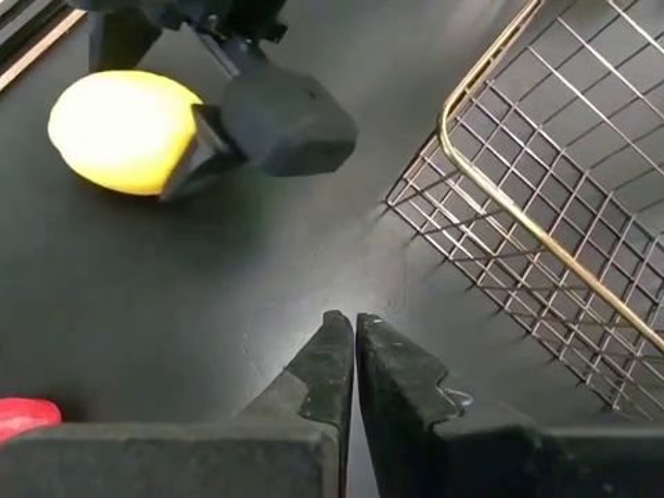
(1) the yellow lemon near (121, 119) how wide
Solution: 6.9 cm
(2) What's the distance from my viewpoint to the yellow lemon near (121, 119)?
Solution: 22.3 cm
